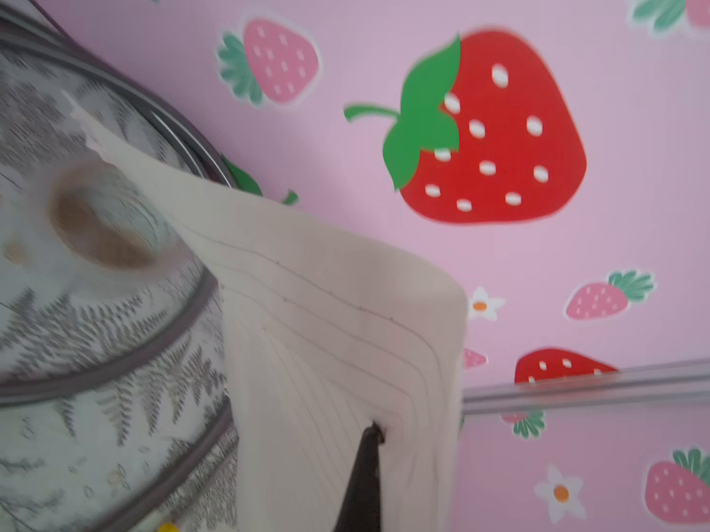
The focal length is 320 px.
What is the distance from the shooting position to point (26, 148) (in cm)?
25.9

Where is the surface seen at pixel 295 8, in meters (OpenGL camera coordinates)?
(-0.045, 0.186, -0.254)

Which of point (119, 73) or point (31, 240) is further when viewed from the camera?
point (119, 73)

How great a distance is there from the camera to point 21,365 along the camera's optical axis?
9.17 inches

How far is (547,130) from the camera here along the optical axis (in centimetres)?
25.5

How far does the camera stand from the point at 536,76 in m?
0.23

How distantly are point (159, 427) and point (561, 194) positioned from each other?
1.317 feet

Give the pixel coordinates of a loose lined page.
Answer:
(326, 305)

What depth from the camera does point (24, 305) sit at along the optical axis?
24.3 cm

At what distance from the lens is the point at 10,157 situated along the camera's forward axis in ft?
0.82

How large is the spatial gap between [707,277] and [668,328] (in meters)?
0.08

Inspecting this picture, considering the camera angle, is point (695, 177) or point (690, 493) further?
point (690, 493)

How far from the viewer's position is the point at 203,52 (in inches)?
11.53

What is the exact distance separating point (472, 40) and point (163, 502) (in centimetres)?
40.5

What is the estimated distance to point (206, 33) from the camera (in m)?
0.28

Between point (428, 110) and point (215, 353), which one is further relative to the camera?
point (215, 353)

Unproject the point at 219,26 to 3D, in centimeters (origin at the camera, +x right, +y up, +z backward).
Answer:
(-11.1, 18.5, -27.7)

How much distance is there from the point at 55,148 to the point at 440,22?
12.21 inches
